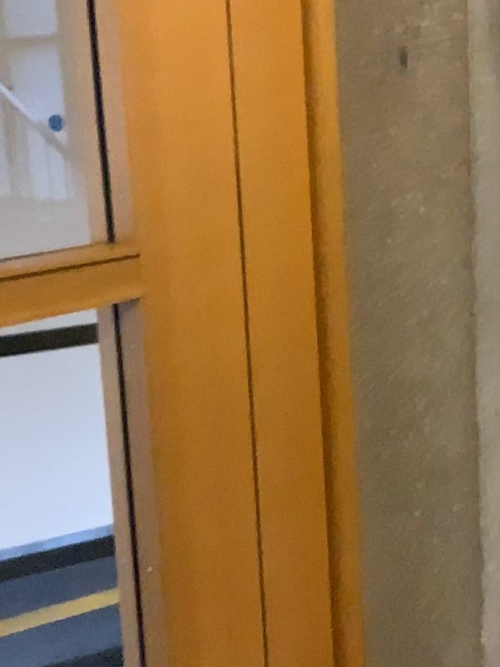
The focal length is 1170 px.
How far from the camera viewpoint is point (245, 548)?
1379mm

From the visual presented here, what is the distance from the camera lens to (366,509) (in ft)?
4.79

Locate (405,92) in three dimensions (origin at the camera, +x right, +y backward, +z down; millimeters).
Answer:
(176, -1322, -274)

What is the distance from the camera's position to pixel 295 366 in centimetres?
141

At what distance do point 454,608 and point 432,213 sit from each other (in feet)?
1.57

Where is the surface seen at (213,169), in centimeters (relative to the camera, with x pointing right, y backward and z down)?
(-4, -128, -18)

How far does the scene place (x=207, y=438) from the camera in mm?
1325

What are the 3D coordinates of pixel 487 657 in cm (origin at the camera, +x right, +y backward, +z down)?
(29, -143, 40)

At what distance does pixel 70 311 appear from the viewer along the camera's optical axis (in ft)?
3.76

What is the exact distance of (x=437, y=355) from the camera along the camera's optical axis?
4.48 feet

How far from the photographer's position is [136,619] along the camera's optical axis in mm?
1285

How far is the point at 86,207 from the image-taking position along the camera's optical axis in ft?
3.89

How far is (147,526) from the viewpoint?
49.6 inches
